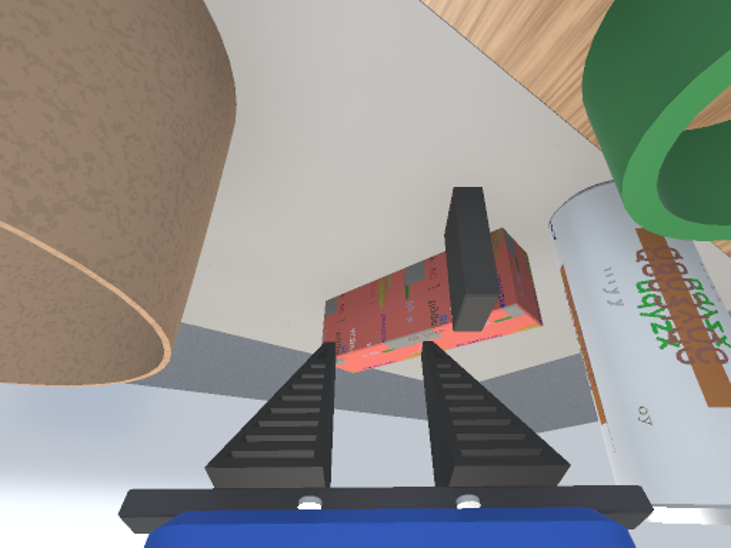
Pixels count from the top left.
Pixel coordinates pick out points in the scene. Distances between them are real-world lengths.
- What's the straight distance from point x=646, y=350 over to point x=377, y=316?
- 142 millimetres
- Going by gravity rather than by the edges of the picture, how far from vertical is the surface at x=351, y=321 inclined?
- 0 deg
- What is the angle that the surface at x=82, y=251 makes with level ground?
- 90 deg
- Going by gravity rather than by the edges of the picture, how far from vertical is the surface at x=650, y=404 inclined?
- 0 deg
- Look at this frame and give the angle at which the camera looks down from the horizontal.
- 31 deg
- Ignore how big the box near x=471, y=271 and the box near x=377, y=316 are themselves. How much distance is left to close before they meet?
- 6 millimetres
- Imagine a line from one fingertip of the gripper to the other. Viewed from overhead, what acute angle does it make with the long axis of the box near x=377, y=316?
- 42 deg
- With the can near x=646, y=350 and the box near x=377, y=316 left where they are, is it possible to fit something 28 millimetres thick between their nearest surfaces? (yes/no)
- No
